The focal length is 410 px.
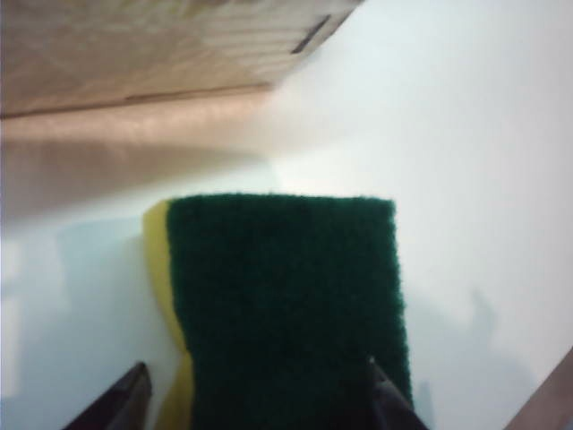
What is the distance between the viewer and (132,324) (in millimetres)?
105

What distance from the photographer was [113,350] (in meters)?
0.102

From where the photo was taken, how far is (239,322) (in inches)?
3.70

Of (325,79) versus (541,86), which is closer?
(325,79)

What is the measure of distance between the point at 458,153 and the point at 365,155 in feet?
0.192

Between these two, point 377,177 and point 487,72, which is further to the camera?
point 487,72

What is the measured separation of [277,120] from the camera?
5.51 inches

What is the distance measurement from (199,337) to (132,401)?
1.8 centimetres

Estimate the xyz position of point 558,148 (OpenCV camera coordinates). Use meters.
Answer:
(0.158, -0.041, 0.244)

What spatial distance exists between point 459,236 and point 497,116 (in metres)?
0.077

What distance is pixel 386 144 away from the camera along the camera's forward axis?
16.7cm

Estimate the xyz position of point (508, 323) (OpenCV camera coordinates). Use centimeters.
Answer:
(9.8, 5.0, 18.8)

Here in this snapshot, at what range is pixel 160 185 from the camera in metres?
0.115

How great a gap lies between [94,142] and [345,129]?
8.8 centimetres

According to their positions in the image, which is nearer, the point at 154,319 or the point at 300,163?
the point at 154,319

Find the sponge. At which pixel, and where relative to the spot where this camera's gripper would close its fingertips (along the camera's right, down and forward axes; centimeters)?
(281, 305), offset (0.6, -1.6, 0.4)

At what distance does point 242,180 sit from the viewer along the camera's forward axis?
129 millimetres

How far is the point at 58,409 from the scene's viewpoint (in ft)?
0.308
